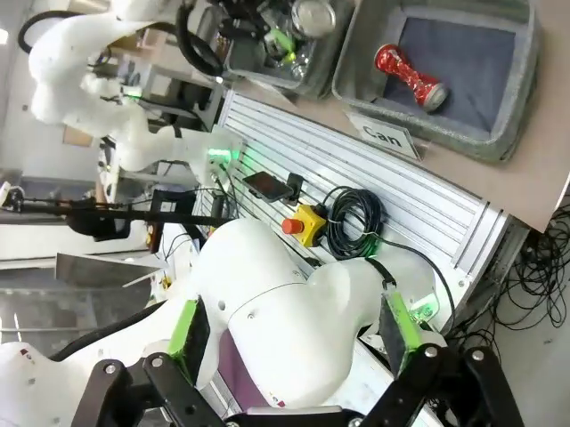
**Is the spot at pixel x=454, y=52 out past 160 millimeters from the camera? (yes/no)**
yes

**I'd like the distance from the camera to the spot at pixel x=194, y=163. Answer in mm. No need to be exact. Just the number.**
1063

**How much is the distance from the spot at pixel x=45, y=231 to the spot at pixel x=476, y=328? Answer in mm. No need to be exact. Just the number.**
4110

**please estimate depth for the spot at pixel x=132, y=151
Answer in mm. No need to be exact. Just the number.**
887

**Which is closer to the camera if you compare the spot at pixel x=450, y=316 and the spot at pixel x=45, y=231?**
spot at pixel x=450, y=316

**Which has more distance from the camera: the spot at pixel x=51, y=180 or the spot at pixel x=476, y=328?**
spot at pixel x=51, y=180

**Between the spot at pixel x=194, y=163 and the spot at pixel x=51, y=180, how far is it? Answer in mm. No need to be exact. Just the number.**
5041

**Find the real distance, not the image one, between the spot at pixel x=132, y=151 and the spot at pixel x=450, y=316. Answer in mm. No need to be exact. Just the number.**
927

